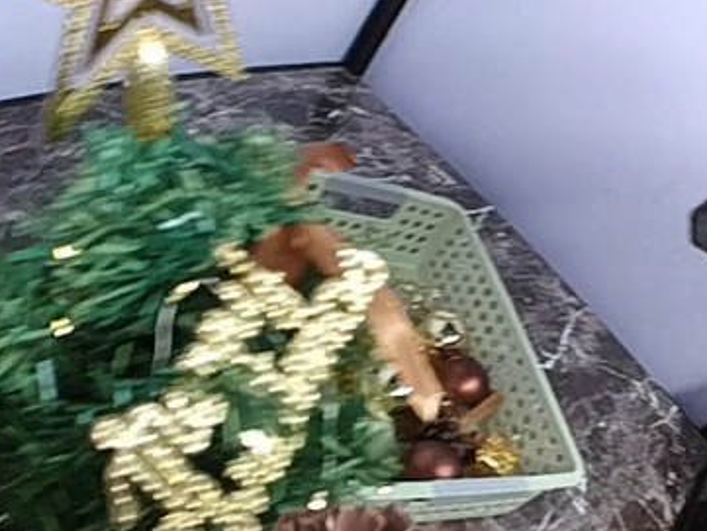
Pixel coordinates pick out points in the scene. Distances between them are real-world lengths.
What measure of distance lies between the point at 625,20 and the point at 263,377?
0.763 meters

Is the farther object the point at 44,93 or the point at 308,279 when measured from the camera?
the point at 44,93

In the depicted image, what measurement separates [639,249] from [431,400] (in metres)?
0.716

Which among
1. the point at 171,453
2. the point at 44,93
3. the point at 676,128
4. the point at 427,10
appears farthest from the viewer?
the point at 427,10

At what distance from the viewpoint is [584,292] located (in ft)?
2.862

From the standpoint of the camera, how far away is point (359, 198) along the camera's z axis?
23.59 inches

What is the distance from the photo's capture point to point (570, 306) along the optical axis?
2.554ft

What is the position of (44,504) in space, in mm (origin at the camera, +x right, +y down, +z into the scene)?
(-82, 62, 156)

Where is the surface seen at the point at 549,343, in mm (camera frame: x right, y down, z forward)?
(211, 82, 701)

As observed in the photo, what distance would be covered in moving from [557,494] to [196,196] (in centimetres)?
49.7

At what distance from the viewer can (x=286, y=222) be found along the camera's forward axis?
6.78 inches

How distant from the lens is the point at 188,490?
0.477ft

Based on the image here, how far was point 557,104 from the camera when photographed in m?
0.837

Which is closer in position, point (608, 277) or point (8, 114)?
point (8, 114)

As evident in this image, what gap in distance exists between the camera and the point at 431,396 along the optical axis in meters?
0.189

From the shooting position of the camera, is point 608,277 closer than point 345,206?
No

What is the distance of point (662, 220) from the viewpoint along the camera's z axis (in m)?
0.782

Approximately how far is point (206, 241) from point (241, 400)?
3.9cm

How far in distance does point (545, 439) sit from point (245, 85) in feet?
1.723

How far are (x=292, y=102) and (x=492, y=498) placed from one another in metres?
0.533

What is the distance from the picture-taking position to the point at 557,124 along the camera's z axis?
2.767 ft

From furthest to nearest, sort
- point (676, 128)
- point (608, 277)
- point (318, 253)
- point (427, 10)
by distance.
point (427, 10) > point (608, 277) > point (676, 128) > point (318, 253)

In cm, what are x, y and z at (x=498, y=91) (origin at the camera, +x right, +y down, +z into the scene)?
(19.7, -23.9, 88.6)
